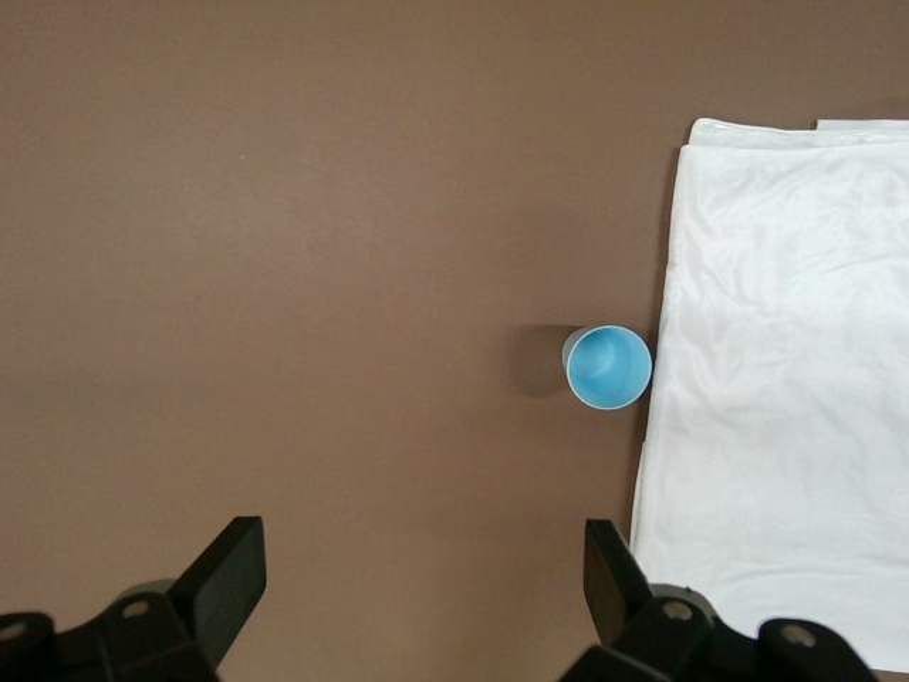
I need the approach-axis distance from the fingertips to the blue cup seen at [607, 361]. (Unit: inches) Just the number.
15.9
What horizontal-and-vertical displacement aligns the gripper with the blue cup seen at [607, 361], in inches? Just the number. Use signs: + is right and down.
(6.4, -0.5)
